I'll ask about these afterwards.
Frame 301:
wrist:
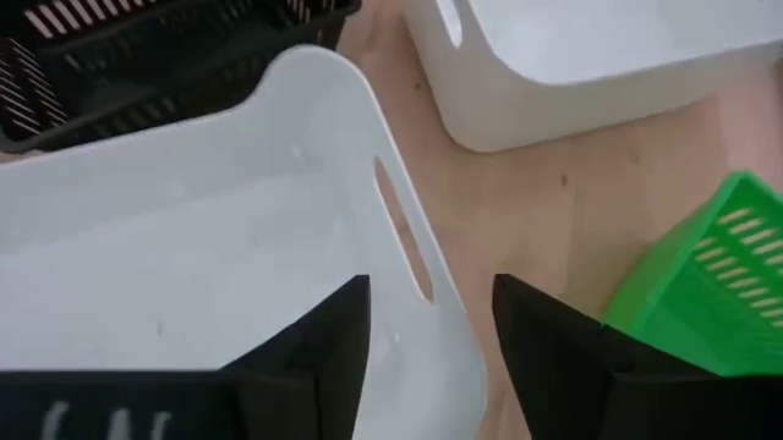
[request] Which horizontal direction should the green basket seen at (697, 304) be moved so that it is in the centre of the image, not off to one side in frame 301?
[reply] left
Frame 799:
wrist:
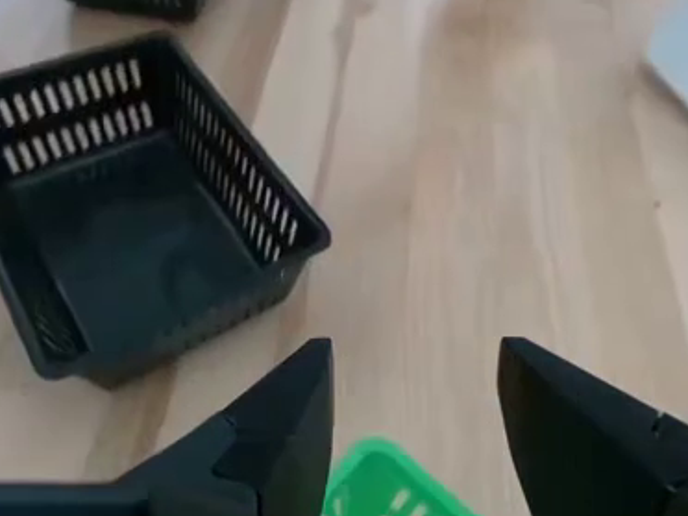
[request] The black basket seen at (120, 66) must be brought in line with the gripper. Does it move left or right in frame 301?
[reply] right
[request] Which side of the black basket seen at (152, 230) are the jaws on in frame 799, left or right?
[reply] right
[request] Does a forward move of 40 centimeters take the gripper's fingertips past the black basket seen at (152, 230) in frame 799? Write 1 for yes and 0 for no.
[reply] 1
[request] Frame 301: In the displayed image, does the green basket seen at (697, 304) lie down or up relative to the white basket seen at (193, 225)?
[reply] down
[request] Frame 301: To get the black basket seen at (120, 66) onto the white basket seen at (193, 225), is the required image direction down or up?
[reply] down
